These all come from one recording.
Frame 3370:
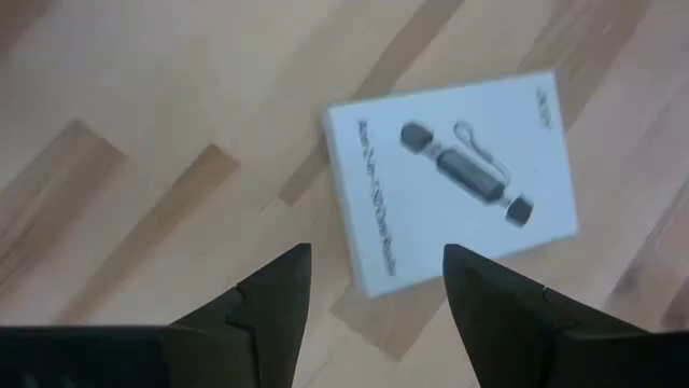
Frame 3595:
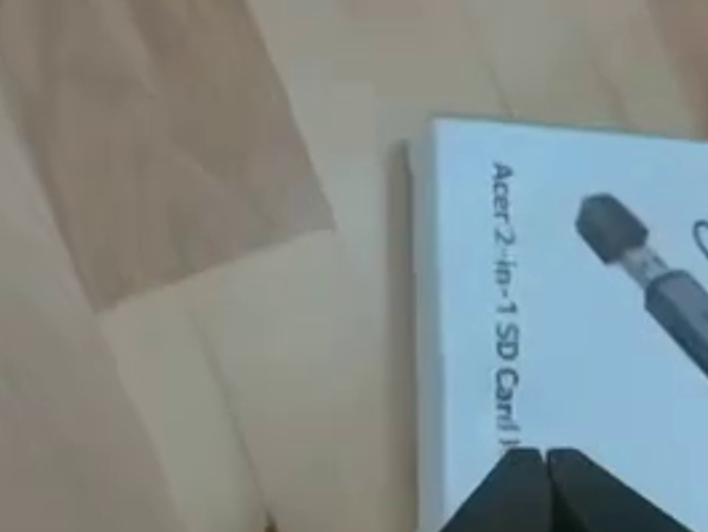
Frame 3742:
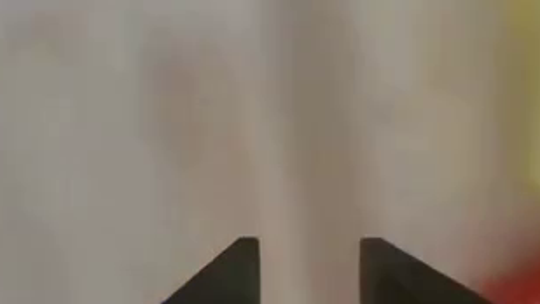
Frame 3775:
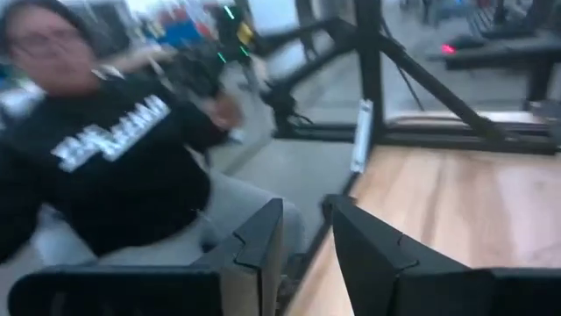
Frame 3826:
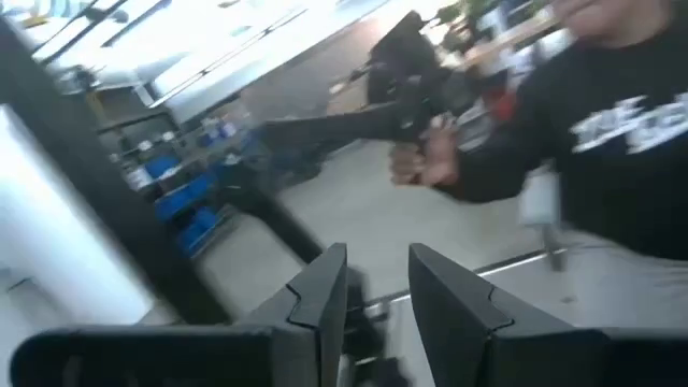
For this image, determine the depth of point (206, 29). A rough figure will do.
Roughly 4.27m
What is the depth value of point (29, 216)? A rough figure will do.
Roughly 3.24m
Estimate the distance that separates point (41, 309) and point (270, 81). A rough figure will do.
Roughly 3.40m
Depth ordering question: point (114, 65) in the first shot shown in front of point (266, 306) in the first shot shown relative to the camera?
No
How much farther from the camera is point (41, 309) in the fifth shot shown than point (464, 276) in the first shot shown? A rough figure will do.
3.10m
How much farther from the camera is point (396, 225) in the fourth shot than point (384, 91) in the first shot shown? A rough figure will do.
0.27m
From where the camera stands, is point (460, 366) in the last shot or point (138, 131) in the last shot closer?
Point (460, 366) in the last shot
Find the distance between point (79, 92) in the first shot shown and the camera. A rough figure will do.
Roughly 0.14m
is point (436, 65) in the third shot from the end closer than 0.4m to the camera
Yes
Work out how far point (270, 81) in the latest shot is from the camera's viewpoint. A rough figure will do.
Roughly 4.51m
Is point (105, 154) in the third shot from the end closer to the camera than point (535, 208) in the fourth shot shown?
Yes
